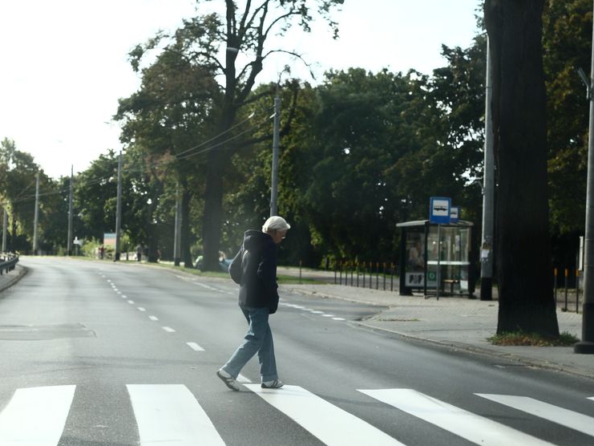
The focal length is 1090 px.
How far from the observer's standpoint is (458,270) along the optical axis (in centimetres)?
3697

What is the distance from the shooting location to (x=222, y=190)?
58518 millimetres

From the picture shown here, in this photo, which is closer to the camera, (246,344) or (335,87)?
(246,344)

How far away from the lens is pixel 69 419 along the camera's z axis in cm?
873

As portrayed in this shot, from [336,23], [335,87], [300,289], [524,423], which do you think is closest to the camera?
[524,423]

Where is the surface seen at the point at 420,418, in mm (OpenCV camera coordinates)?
(1048, 1659, 9294)

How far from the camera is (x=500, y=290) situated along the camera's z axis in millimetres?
18794

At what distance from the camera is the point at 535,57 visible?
18685 millimetres

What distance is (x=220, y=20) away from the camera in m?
53.7

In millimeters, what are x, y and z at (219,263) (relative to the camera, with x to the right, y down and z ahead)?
(-4107, 2136, 57399)

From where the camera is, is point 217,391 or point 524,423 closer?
point 524,423

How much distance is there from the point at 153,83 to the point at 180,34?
2937mm

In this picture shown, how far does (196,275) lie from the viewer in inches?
2255

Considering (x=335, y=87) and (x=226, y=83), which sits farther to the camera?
(x=335, y=87)

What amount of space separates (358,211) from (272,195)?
1039 inches

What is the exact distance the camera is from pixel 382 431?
8510 millimetres

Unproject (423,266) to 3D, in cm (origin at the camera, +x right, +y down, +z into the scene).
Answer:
(434, 150, 3764)

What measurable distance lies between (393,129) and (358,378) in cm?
5958

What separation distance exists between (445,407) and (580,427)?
1.49 metres

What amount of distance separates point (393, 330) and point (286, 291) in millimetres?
20213

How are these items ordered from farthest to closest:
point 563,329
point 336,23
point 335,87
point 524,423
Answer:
point 335,87, point 336,23, point 563,329, point 524,423

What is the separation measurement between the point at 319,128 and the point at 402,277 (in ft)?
116

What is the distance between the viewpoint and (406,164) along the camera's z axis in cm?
5871
